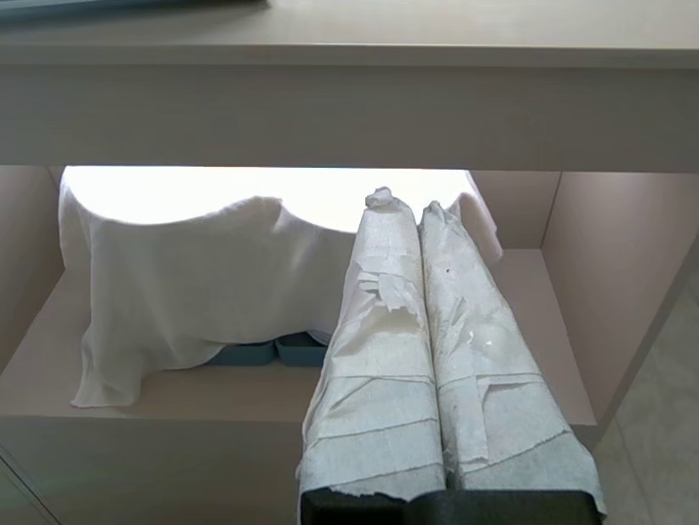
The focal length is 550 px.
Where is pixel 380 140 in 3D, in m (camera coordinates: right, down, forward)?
(0.025, -0.097, 0.438)

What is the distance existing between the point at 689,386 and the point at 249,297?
3.449 feet

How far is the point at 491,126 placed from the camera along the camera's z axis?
426 millimetres

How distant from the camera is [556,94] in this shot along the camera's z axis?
40.3cm

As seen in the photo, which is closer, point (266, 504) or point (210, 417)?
point (210, 417)

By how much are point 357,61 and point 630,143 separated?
0.228 meters

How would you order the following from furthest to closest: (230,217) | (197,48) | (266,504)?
1. (266,504)
2. (230,217)
3. (197,48)

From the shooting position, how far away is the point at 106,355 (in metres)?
0.741

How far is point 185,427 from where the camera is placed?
0.747 m

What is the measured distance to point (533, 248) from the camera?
3.187ft

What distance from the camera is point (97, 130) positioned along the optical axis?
1.440 feet

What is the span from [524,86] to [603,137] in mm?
83

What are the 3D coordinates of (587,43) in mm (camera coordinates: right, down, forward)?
(168, -154, 381)

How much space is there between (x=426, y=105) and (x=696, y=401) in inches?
44.33

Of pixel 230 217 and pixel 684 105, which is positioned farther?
pixel 230 217

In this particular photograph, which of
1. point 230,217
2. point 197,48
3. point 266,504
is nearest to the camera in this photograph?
point 197,48

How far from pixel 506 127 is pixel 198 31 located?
23.9 cm

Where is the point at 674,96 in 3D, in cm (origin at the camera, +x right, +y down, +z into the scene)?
(24.3, -12.4, 40.2)

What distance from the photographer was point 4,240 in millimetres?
794

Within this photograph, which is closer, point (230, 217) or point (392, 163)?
point (392, 163)

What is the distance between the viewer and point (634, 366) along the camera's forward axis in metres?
0.628

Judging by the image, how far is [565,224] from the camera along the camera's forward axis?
2.773 feet

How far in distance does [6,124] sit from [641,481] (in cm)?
118.0
